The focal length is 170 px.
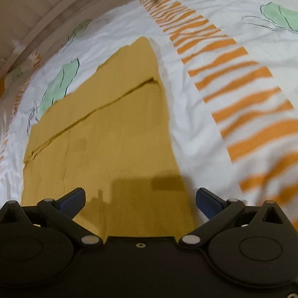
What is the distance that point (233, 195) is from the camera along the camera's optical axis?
13.2cm

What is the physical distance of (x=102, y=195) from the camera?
7.68 inches

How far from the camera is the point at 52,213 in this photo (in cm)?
7.0

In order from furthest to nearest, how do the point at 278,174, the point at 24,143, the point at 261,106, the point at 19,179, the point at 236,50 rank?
the point at 24,143
the point at 19,179
the point at 236,50
the point at 261,106
the point at 278,174

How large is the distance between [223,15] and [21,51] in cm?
131.4

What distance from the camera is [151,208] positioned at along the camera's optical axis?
6.28 inches

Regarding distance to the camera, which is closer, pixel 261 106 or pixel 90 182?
pixel 261 106

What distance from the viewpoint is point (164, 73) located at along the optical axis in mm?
242

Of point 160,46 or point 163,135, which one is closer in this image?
point 163,135

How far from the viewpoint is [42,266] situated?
0.04 m

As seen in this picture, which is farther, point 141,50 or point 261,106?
point 141,50

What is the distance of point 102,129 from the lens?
24.8cm

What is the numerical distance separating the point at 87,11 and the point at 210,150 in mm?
1094

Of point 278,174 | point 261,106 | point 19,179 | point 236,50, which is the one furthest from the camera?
point 19,179

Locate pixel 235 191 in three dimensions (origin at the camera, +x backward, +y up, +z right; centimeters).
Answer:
(-13.3, -3.7, 7.6)

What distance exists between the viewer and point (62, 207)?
90 mm

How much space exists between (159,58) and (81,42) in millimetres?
498

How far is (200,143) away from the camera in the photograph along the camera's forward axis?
0.17 m

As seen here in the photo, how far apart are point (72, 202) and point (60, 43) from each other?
1.07 metres

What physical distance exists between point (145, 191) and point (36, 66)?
1.17m

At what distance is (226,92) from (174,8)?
344 millimetres

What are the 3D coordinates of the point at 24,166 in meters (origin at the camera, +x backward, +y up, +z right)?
(-0.361, -0.045, -0.325)

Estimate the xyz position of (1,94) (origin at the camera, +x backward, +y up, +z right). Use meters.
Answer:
(-0.865, 0.409, -1.081)
